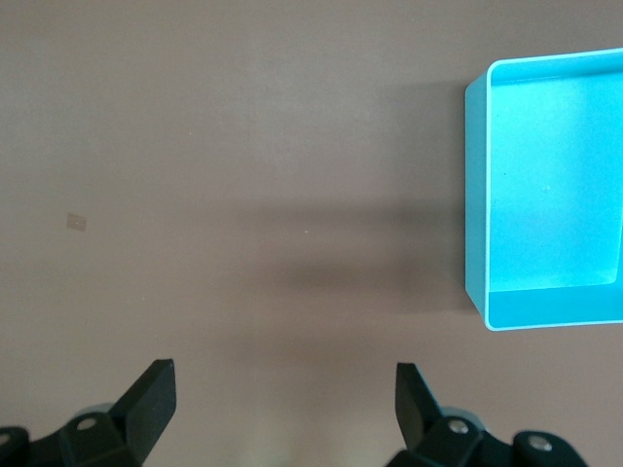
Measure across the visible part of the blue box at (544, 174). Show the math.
True span ≈ 31.9 cm
Edge pixels: (544, 56), (544, 326)
Span in the image = 326 - 56 = 270 px
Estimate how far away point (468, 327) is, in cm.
58.0
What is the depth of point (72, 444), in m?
0.098
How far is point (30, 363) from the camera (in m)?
0.624
